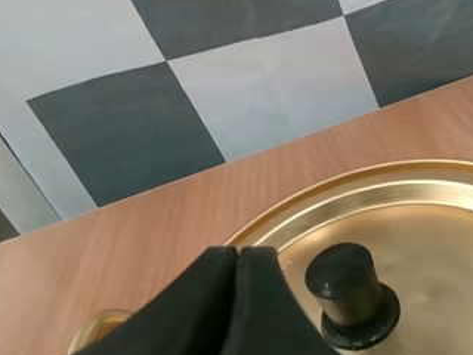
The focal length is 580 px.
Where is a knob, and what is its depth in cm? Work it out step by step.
Location: (359, 306)
Edge pixels: (335, 244), (370, 345)
Size in the image = sqrt((370 - 335)^2 + (345 - 244)^2) = 107 px
Actual size: about 3.3 cm
Distance from the camera = focal length * actual size / size in the image = 580 * 3.3 / 107 = 17.9 cm
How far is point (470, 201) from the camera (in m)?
0.233
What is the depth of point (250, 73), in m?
0.476
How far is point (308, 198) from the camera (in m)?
0.269
